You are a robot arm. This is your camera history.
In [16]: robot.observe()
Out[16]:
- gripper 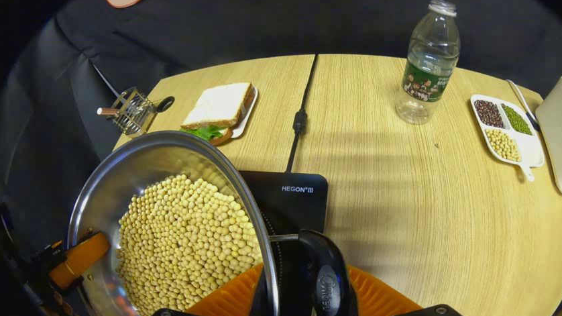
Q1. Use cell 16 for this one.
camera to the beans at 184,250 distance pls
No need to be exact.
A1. 18 centimetres or so.

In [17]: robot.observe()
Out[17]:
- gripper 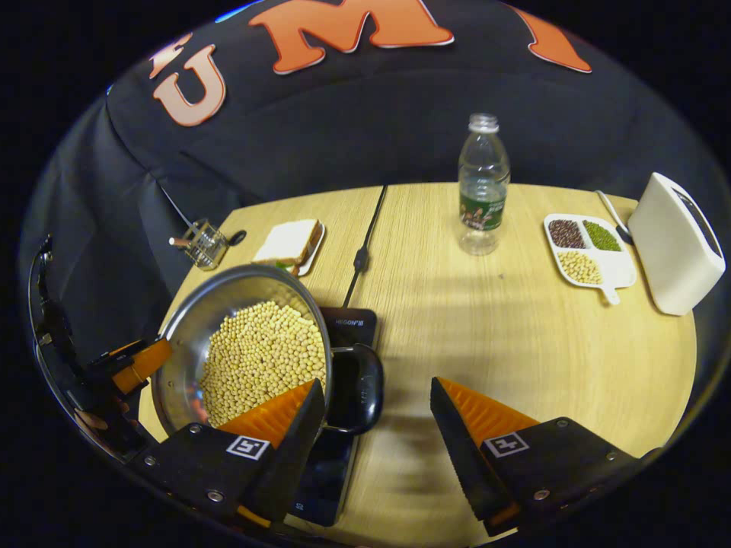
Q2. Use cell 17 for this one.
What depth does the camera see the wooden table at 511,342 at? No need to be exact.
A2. Approximately 25 centimetres.

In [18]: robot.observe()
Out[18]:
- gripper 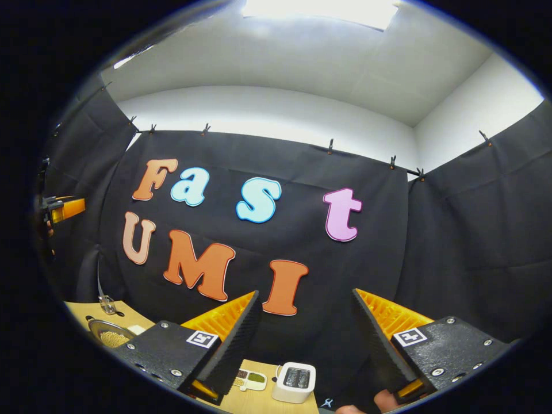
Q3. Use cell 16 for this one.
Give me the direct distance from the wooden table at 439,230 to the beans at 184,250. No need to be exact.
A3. They're about 29 centimetres apart.

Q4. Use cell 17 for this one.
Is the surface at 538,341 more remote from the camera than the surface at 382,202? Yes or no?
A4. No.

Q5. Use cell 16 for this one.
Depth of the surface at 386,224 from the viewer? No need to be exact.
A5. That's 22 centimetres.

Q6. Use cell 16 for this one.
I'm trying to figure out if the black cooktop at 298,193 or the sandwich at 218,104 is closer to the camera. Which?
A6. Closer: the black cooktop

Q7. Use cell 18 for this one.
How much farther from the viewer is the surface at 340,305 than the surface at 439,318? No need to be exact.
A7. Around 31 centimetres deeper.

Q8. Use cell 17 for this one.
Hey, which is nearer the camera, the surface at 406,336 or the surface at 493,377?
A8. The surface at 493,377, I think.

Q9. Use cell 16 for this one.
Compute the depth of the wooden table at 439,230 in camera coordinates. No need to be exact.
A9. The depth is 19 centimetres.

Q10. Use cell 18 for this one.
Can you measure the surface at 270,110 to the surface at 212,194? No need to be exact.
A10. They're about 142 centimetres apart.

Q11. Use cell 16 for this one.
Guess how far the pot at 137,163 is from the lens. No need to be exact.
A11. Depth: 20 centimetres.

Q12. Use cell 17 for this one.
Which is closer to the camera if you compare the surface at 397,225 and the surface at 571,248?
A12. The surface at 571,248, I think.

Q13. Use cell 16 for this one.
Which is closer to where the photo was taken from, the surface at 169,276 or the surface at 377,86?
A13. The surface at 169,276 sits closer.

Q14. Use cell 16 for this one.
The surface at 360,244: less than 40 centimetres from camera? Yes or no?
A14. Yes.

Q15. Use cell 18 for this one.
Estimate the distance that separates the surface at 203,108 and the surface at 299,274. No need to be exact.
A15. They're about 216 centimetres apart.

